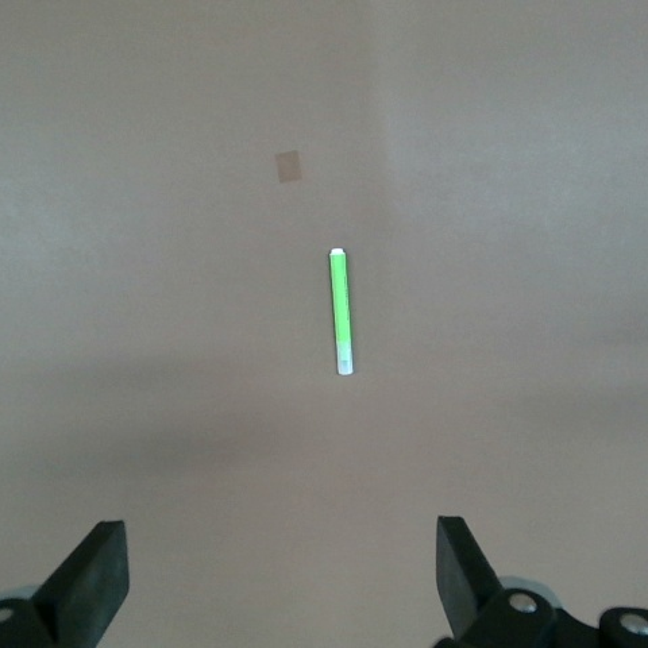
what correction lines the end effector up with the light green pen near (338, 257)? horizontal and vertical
right 3.1 centimetres; up 10.4 centimetres
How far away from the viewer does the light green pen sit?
54.2 centimetres
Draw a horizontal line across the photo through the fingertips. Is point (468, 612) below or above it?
below
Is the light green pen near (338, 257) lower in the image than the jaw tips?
no
